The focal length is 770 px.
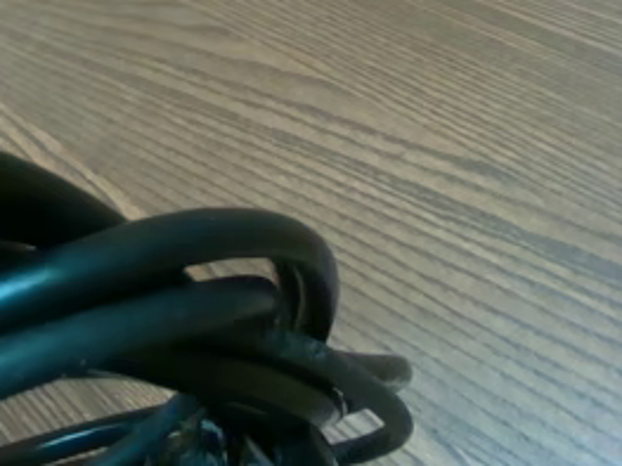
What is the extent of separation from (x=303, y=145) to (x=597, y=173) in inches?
5.49

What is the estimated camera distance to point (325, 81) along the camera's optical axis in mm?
414

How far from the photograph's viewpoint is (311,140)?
1.284 feet

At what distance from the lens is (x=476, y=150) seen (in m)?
0.373

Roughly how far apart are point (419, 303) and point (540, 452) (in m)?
0.075

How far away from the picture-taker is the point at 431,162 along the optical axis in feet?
1.225

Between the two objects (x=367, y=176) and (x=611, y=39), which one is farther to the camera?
(x=611, y=39)

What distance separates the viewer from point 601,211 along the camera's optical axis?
34.5 cm

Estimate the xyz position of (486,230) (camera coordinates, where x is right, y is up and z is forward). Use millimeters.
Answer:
(78, 2, 348)

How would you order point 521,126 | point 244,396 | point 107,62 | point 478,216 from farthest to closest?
1. point 107,62
2. point 521,126
3. point 478,216
4. point 244,396

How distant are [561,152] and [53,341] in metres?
0.331

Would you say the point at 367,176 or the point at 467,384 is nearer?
the point at 467,384

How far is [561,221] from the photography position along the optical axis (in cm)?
34.5

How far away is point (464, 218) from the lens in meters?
0.353

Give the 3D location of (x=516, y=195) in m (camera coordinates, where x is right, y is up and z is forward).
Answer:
(0.094, 0.018, 0.356)

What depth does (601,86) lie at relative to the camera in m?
0.383

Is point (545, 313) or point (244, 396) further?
point (545, 313)

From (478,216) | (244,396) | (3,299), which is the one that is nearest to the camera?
(3,299)

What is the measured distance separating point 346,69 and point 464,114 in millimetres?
71

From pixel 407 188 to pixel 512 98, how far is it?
0.247 feet

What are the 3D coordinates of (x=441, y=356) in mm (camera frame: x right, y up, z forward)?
(52, -49, 319)

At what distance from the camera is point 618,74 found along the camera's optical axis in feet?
1.268

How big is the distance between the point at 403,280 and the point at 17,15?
32.3 cm
